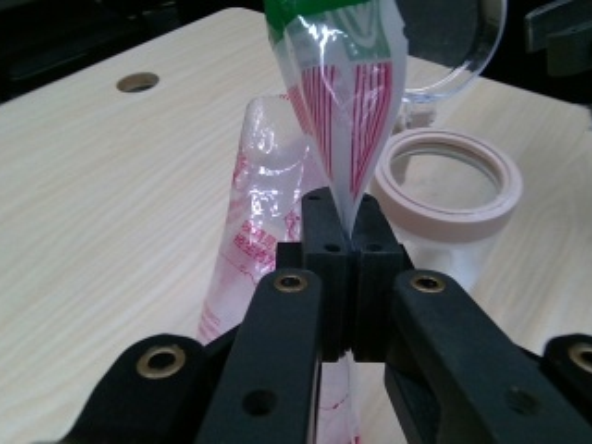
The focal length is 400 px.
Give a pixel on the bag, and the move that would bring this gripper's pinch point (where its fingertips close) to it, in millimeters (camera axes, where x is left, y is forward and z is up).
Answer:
(346,84), offset (2, -21, 39)

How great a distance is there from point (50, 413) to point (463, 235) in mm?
243

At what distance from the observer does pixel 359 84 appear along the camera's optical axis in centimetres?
9.2

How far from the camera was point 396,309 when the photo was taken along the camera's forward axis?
2.95 inches

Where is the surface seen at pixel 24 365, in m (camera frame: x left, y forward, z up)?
(0.164, 0.246, -0.087)

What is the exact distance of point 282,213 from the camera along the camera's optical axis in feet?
0.482

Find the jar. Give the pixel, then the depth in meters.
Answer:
[456,176], 0.234 meters

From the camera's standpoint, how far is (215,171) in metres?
0.365

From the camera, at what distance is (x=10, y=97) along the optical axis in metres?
0.997

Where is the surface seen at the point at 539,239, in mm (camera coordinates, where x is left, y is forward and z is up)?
(-186, 299, -13)

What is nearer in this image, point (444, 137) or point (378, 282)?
point (378, 282)

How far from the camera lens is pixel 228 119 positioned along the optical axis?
421 mm

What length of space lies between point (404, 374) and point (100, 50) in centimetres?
124.8

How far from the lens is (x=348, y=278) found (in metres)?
0.087

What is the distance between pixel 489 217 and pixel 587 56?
4.03 inches

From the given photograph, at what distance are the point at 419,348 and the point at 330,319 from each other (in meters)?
0.025

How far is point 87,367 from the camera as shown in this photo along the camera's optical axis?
0.801 ft

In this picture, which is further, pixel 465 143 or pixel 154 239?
pixel 154 239

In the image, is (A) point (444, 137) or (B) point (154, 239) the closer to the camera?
(A) point (444, 137)
